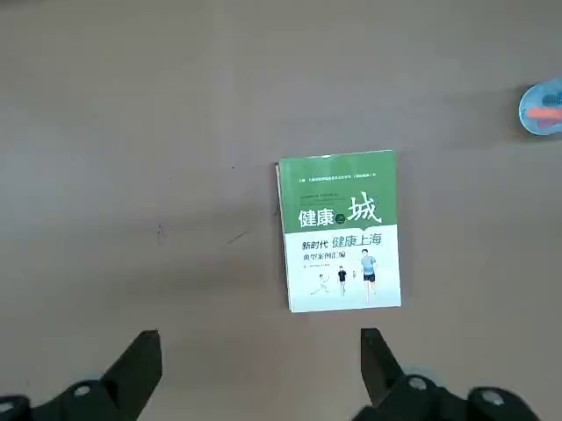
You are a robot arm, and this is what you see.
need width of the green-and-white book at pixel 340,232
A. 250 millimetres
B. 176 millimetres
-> B.
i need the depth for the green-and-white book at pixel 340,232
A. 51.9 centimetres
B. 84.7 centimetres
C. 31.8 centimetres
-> A.
